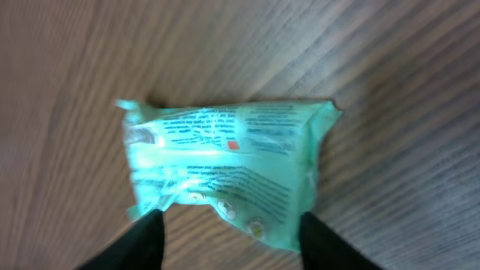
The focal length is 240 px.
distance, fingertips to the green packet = 4 centimeters
